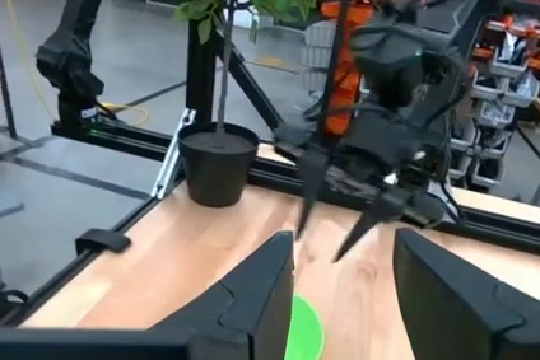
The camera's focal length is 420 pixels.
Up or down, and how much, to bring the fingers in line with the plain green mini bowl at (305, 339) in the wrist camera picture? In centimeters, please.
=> Down 22.7 centimeters
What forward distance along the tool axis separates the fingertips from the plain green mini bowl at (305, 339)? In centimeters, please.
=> 21.6 centimeters
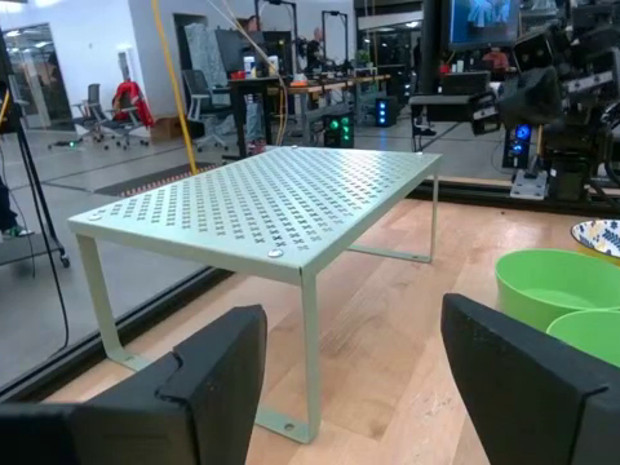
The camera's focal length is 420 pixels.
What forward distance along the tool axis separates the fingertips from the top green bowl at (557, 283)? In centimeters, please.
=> 29.7 centimeters
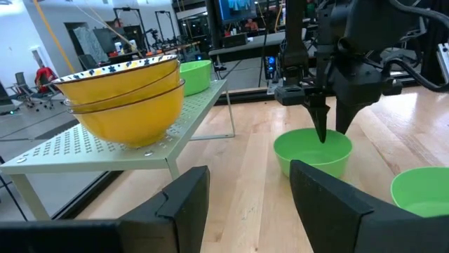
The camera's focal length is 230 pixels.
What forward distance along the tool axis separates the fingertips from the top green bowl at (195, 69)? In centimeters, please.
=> 32.6 centimeters
